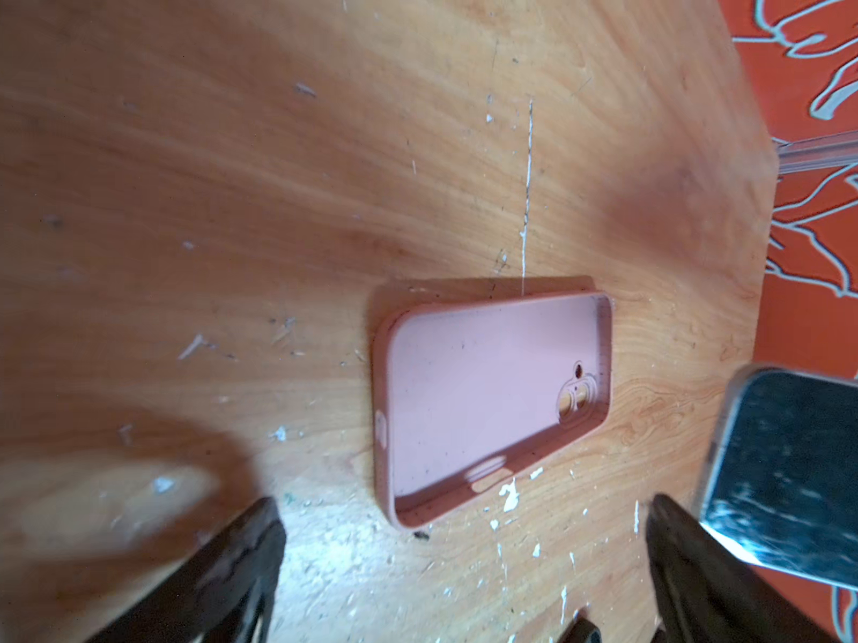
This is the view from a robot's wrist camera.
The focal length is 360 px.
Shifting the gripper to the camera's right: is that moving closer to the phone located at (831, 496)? yes
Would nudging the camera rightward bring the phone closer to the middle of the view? yes
